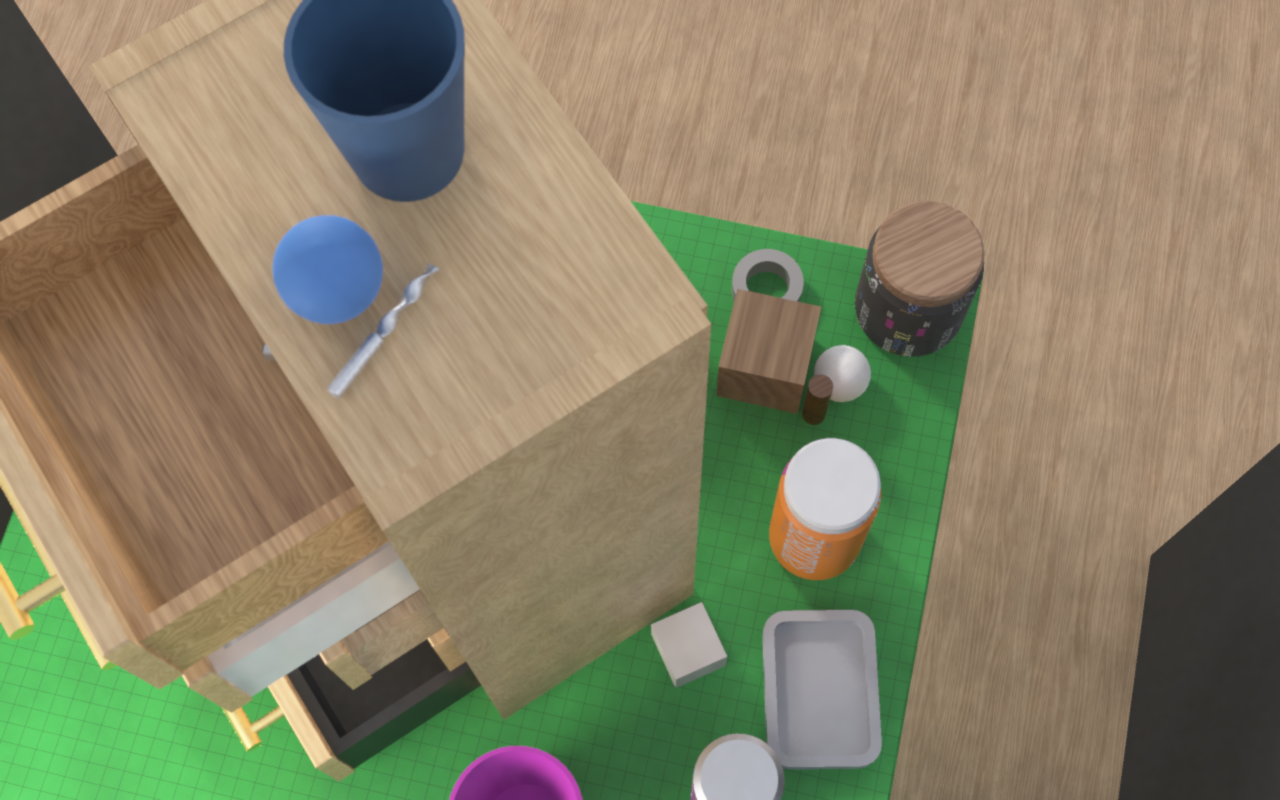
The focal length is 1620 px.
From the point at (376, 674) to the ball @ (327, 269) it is 51.9 cm.
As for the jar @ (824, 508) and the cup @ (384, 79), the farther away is the jar.
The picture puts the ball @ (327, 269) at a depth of 61.7 cm.
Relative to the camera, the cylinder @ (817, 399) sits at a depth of 110.0 cm.
